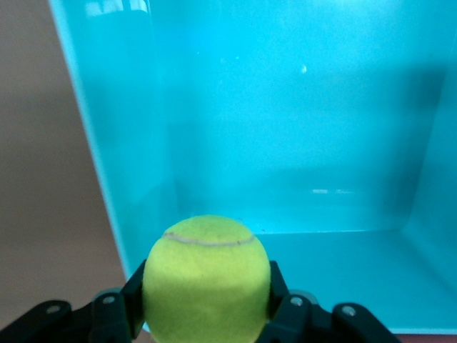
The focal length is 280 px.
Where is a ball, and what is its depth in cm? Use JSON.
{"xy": [207, 276], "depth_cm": 11.4}
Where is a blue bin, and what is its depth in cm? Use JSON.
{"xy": [297, 119], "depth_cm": 23.3}
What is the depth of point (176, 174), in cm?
25.4
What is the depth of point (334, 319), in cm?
10.5
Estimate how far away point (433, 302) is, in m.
0.206
